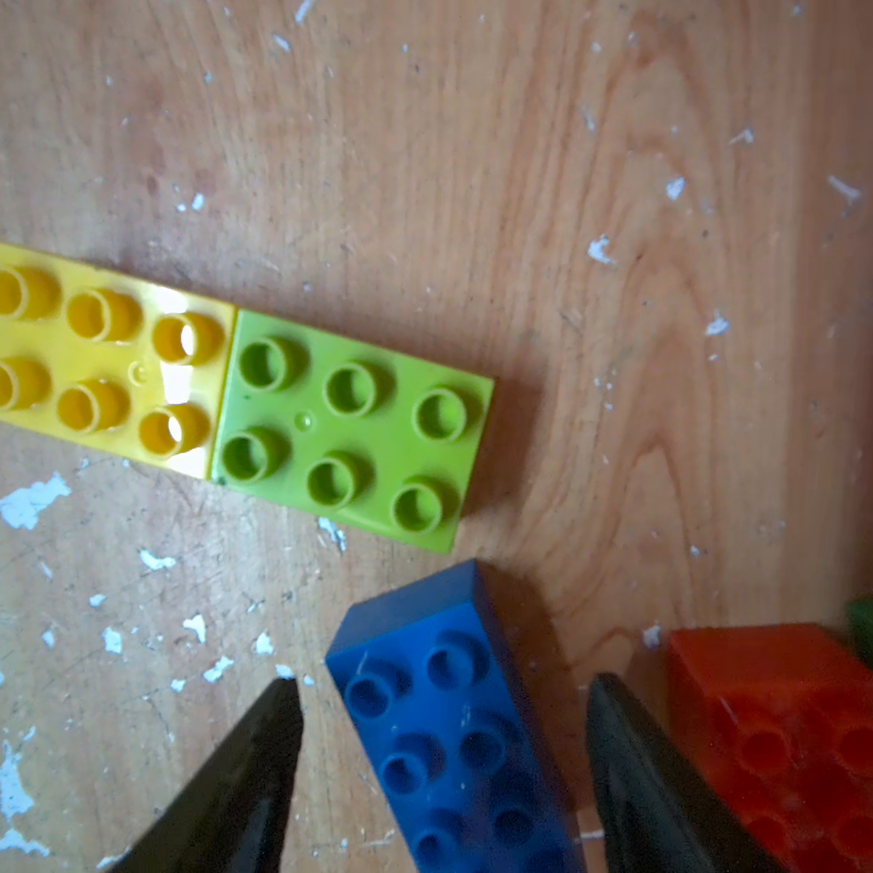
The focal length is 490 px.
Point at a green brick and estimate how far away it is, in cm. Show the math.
Pixel: (351, 431)
Opposite edges: (225, 396), (472, 468)
Apparent size = sqrt((472 - 225)^2 + (468 - 396)^2) = 257 px
True size: about 4.9 cm
Distance from the camera = focal length * true size / apparent size = 490 * 4.9 / 257 = 9.3 cm
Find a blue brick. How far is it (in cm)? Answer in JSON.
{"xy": [423, 674], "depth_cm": 9.2}
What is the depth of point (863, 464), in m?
0.105
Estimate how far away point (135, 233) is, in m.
0.112
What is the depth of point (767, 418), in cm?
10.6
